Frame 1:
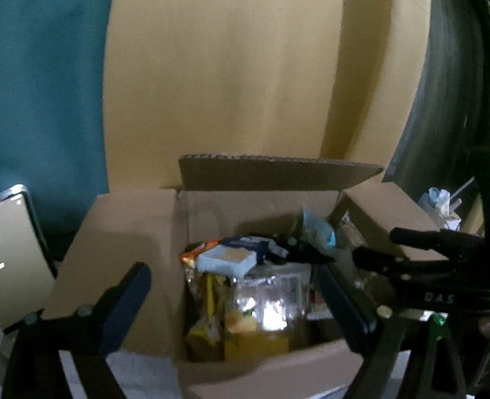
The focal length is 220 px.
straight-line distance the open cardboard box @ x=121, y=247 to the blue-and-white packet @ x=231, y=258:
11.5 centimetres
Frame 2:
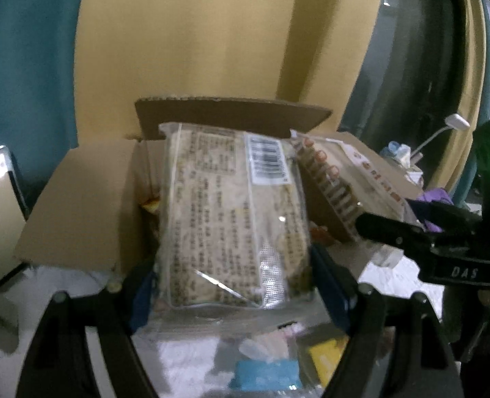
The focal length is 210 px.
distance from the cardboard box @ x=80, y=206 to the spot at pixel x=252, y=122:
23.7 centimetres
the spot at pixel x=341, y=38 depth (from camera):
22.4 centimetres
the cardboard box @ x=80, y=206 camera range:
14.8 centimetres
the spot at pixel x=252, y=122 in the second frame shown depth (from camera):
27.9 centimetres
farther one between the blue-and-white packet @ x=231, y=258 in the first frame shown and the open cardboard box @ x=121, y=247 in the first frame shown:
The blue-and-white packet
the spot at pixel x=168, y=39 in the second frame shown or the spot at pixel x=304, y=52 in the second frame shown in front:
The spot at pixel x=168, y=39 in the second frame shown
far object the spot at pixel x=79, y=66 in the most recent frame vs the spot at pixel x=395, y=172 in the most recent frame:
The spot at pixel x=395, y=172 in the most recent frame
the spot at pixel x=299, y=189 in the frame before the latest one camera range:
33.0 centimetres
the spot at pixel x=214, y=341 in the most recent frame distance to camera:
19.6 centimetres
